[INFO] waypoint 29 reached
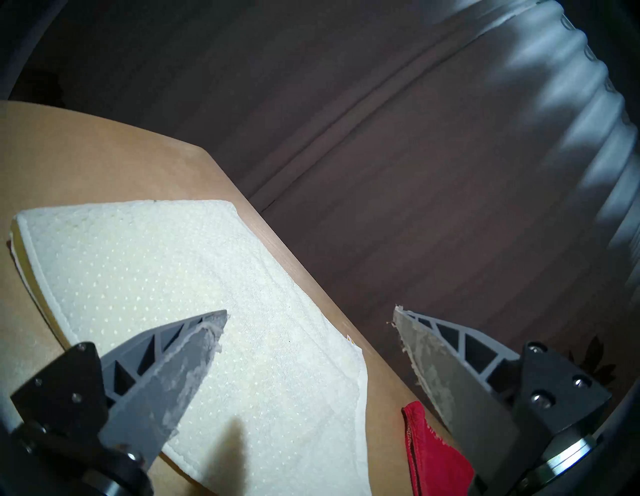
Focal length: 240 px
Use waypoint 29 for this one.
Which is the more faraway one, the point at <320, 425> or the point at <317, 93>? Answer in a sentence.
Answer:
That's the point at <317, 93>.
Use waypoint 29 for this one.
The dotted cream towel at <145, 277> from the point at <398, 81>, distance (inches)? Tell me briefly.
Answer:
Close to 43.7 inches.
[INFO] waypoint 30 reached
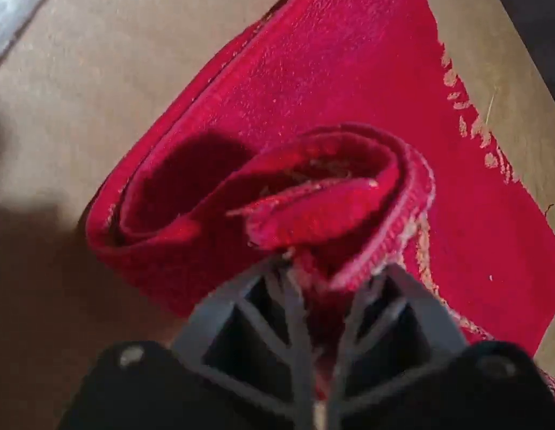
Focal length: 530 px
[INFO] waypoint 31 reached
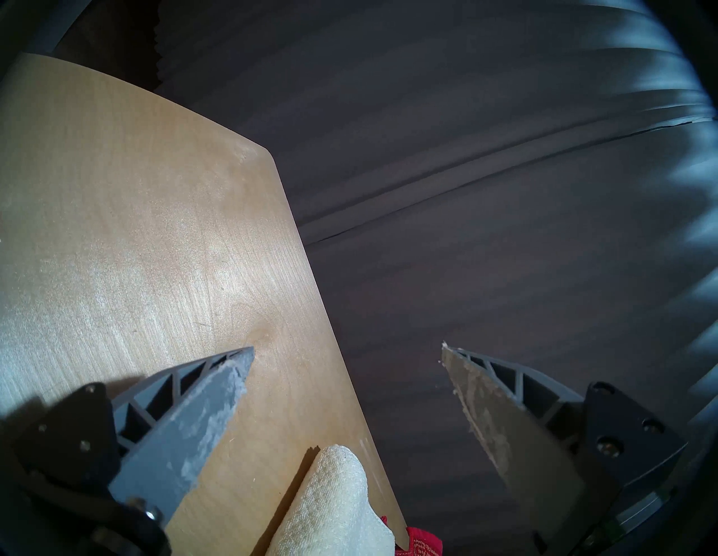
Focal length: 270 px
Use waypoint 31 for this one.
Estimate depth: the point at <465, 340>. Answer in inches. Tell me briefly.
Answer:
Roughly 35.9 inches.
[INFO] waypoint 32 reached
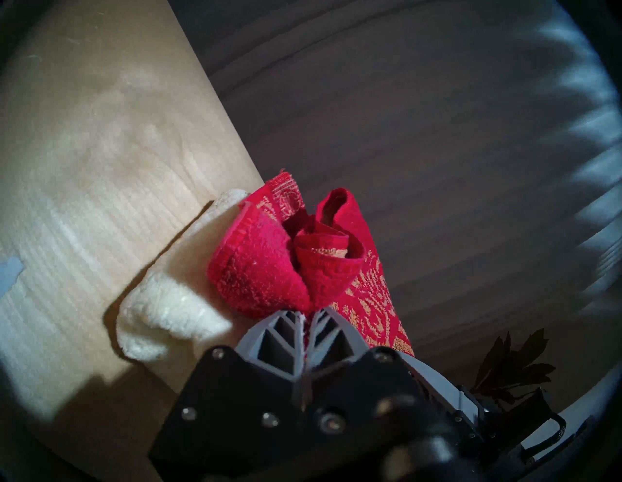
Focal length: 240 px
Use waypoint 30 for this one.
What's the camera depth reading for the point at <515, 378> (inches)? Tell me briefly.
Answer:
2.9 inches, roughly.
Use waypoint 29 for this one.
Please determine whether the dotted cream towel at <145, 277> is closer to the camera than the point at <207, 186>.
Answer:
yes
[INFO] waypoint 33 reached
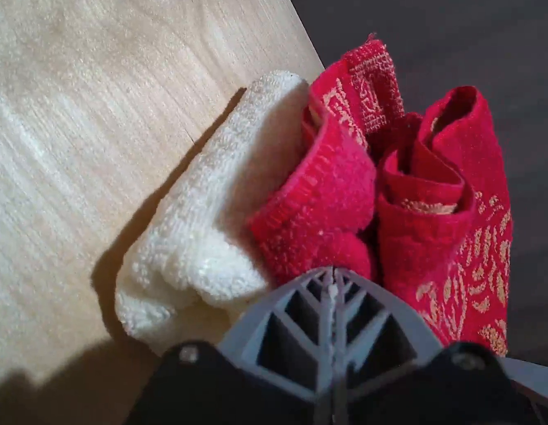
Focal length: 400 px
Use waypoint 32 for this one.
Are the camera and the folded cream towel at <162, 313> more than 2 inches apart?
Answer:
yes
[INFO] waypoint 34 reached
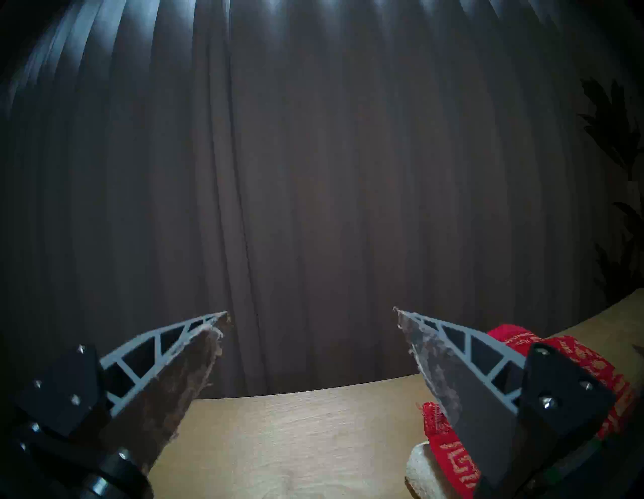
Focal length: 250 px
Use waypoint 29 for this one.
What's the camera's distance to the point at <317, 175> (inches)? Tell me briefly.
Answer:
39.9 inches.
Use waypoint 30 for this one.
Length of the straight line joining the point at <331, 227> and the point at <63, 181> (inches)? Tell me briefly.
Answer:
3.9 inches or so.
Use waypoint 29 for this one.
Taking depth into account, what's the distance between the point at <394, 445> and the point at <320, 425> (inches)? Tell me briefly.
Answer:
roughly 7.7 inches
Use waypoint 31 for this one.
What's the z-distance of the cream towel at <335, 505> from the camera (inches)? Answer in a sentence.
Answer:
Its depth is about 8.6 inches.
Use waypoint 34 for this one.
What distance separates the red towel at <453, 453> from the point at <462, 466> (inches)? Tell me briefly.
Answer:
Roughly 0.6 inches in a straight line.
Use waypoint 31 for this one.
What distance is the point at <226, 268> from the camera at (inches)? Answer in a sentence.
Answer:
It's roughly 10.1 inches from the lens.
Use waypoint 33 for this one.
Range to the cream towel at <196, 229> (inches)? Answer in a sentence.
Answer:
It's 4.9 inches away.
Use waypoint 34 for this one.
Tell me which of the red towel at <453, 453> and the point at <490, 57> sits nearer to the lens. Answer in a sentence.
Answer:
The closer one is the red towel at <453, 453>.
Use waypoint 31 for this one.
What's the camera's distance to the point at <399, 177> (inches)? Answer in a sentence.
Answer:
It's about 34.7 inches away.
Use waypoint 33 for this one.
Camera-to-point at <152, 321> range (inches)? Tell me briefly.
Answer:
5.1 inches, roughly.
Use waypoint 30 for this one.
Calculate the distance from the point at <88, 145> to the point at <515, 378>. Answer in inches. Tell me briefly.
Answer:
Approximately 5.7 inches.
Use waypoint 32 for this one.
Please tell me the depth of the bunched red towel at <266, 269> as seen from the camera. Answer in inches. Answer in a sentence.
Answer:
Its depth is about 4.5 inches.
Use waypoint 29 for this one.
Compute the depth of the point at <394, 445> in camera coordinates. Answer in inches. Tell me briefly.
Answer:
Approximately 12.6 inches.
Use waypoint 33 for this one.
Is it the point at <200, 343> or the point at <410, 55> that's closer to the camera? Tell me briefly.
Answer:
Closer: the point at <200, 343>
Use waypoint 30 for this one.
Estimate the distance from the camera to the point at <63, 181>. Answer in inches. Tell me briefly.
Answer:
6.7 inches, roughly.
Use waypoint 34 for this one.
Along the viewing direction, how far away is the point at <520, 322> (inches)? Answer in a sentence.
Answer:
I'd estimate 35.8 inches.
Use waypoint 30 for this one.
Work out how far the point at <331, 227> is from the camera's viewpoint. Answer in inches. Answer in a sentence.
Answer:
It's about 4.4 inches away.
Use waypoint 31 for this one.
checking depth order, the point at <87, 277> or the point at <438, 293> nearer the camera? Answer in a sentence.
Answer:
The point at <87, 277> is the nearer one.
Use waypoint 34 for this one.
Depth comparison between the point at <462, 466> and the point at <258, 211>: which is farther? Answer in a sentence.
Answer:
The point at <258, 211>, it's more distant.
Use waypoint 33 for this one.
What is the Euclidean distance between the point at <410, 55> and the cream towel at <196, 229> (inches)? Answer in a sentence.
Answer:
I get 33.5 inches.
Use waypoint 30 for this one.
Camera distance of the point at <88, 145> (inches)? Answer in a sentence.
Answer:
That's 6.8 inches.
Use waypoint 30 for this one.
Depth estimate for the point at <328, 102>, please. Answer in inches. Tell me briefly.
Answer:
Somewhere near 8.8 inches.
